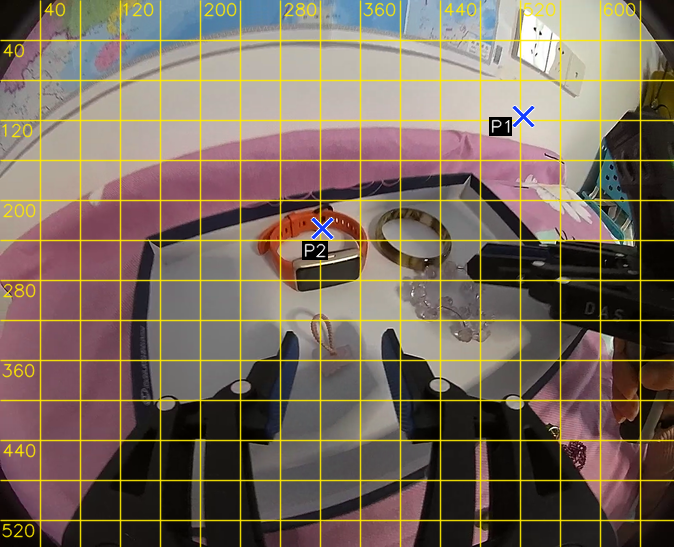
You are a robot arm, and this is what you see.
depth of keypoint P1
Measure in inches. 11.2
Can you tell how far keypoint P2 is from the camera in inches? 7.8
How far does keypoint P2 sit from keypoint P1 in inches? 15.5
